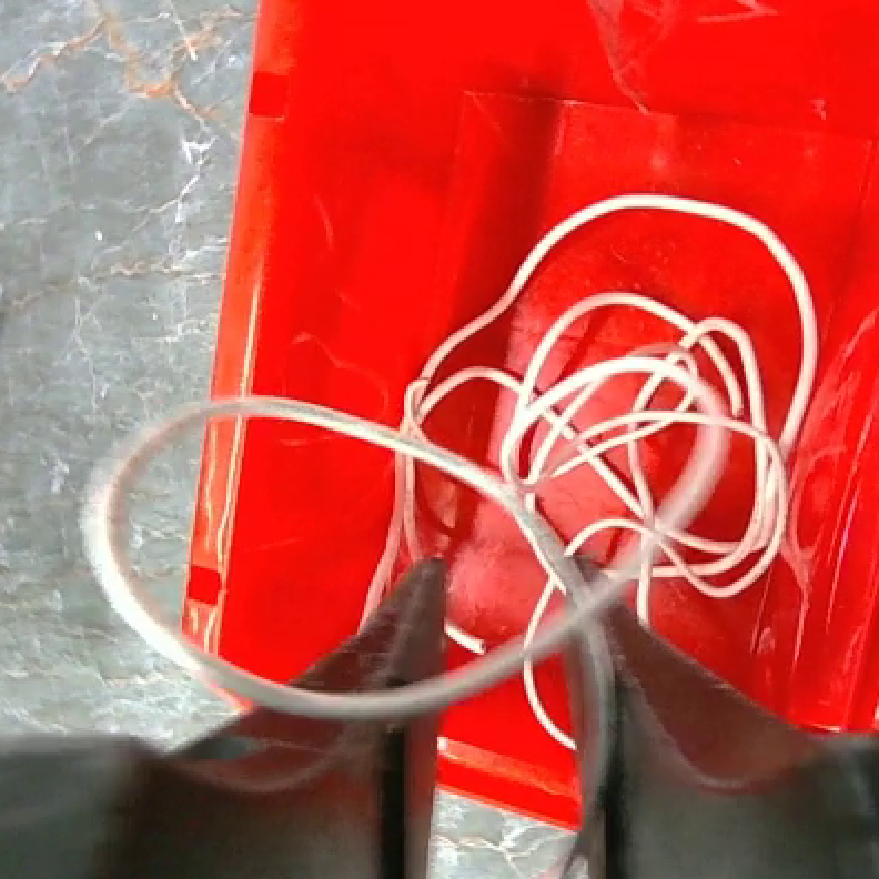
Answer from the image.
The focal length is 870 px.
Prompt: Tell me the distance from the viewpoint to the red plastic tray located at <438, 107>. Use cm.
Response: About 19 centimetres

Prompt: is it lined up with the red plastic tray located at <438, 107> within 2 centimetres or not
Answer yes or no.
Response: No

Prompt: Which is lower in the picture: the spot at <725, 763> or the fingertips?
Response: The spot at <725, 763>

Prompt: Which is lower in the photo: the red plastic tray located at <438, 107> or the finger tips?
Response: The finger tips

